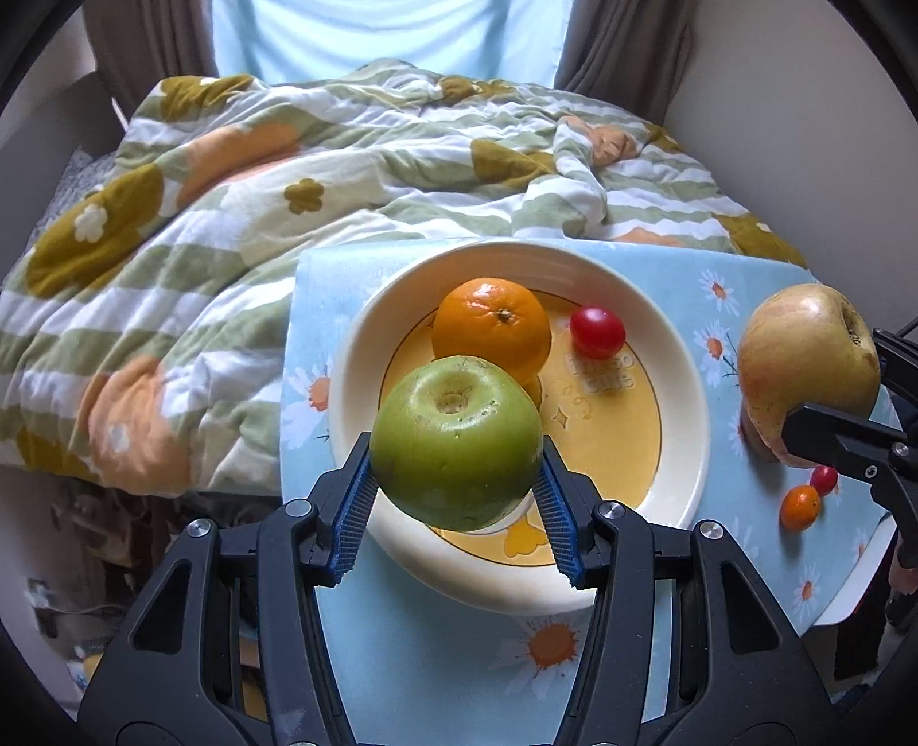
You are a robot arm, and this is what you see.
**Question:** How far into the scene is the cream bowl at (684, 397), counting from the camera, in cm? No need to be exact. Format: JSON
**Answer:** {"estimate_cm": 18}

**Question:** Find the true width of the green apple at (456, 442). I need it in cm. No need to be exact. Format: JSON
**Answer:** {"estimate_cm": 5}

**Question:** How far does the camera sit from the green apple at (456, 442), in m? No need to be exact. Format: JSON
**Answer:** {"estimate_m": 0.08}

